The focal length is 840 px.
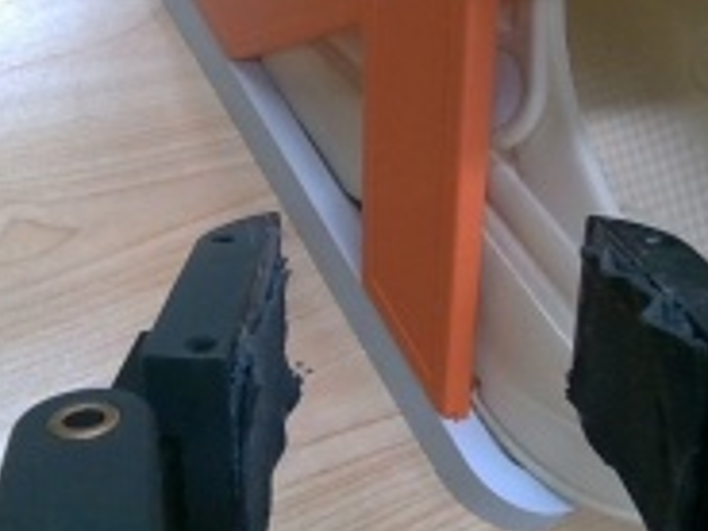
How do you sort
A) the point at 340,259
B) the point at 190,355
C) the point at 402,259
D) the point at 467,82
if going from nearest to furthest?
1. the point at 190,355
2. the point at 467,82
3. the point at 402,259
4. the point at 340,259

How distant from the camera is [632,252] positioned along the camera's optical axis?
0.098 meters

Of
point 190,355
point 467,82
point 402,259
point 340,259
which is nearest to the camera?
point 190,355

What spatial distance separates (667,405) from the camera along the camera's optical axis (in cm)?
8.4

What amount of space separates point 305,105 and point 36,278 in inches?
3.03

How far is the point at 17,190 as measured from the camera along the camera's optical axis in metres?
0.191

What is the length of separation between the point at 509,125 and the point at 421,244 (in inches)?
1.17

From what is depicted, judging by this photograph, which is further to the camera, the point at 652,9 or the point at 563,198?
the point at 652,9

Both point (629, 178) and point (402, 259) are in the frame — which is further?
point (629, 178)

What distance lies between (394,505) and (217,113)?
11.1cm

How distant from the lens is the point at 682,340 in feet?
0.265

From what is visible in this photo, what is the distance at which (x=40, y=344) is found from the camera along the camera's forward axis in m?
0.174

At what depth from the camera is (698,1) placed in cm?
20.6

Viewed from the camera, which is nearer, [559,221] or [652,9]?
[559,221]

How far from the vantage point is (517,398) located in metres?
0.176

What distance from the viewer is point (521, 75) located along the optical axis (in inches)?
6.28

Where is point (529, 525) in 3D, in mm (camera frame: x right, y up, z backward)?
(39, -58, -185)

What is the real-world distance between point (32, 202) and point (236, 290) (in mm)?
119

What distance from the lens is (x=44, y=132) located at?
20.2cm

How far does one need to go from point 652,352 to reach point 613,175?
12.5 centimetres

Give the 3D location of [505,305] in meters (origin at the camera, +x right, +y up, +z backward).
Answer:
(0.031, -0.008, -0.170)

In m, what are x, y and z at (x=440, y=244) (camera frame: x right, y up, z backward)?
(0.017, 0.004, -0.167)

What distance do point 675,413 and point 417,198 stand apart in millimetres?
93
